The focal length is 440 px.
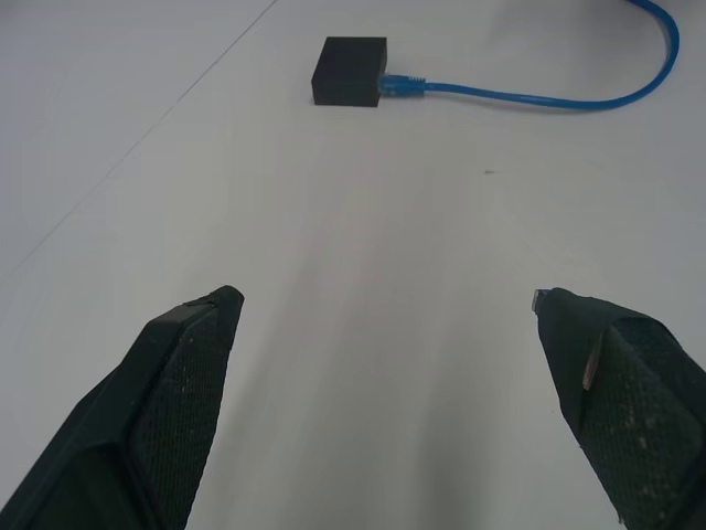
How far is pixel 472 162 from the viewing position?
237mm

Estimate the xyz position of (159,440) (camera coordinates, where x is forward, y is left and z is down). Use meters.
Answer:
(0.064, 0.029, 0.026)

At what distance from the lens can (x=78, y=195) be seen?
0.855 feet

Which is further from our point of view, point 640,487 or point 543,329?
point 543,329

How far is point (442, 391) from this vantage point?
16.9 cm

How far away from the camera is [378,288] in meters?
0.200

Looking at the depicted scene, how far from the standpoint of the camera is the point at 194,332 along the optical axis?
0.250 ft

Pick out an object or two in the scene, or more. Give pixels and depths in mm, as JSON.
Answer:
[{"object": "box", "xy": [352, 71], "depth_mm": 270}]

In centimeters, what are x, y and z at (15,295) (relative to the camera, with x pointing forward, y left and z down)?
(22.4, 17.6, 1.5)

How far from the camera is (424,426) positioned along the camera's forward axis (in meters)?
0.163

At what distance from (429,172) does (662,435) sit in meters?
0.192

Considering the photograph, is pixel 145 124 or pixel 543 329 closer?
pixel 543 329

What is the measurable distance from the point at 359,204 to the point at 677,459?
0.186m

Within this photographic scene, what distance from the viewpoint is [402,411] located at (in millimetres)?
167

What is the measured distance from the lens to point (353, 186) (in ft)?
0.778

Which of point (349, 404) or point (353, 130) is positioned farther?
point (353, 130)

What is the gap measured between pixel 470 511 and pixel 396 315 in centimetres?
8.0

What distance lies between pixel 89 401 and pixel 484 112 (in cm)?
25.2
